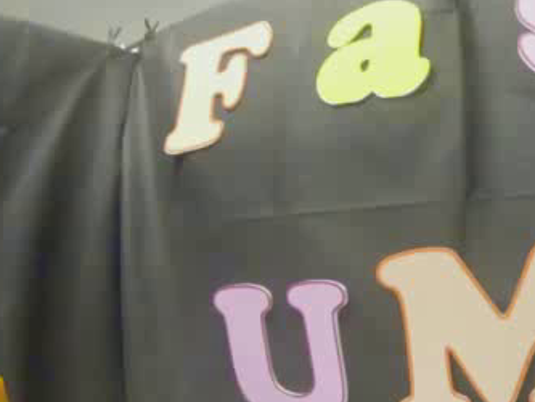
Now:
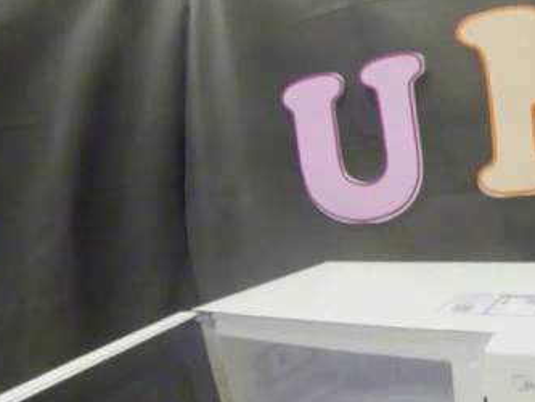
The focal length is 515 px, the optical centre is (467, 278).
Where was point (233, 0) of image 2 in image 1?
[165, 178]
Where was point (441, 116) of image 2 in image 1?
[363, 344]
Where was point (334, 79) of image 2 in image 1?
[263, 293]
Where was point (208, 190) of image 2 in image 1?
[146, 371]
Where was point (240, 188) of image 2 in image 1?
[176, 376]
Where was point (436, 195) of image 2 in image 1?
out of view
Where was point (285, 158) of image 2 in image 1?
[219, 359]
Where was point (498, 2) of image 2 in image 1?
[417, 238]
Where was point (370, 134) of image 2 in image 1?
[298, 350]
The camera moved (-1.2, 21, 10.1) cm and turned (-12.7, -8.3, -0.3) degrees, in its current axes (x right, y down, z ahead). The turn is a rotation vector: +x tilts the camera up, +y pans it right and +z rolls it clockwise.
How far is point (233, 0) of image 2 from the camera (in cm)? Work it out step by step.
Same point in image 1: (165, 178)
Lens distortion: too large to triangulate
Depth by eye ~ 85.5 cm
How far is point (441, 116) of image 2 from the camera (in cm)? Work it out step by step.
Same point in image 1: (363, 344)
Lens distortion: too large to triangulate
Depth by eye ~ 74.7 cm
